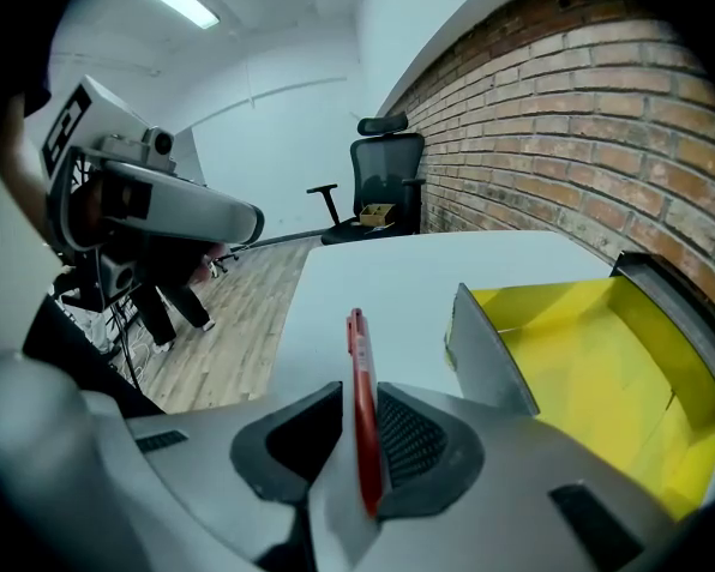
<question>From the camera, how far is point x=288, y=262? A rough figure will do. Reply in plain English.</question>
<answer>The camera sees point x=288, y=262 at a depth of 7 feet.</answer>
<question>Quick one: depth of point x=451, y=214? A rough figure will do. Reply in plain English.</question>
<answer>The depth of point x=451, y=214 is 3 feet.</answer>
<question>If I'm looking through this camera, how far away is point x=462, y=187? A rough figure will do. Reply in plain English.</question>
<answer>The camera sees point x=462, y=187 at a depth of 2 feet.</answer>
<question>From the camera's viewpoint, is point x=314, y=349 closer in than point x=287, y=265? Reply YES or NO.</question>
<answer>YES</answer>
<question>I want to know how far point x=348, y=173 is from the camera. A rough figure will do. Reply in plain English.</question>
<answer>From the viewpoint of this photo, point x=348, y=173 is 7 feet away.</answer>
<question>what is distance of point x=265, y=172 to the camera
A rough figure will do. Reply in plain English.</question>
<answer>Looking through the camera, point x=265, y=172 is about 7 feet away.</answer>
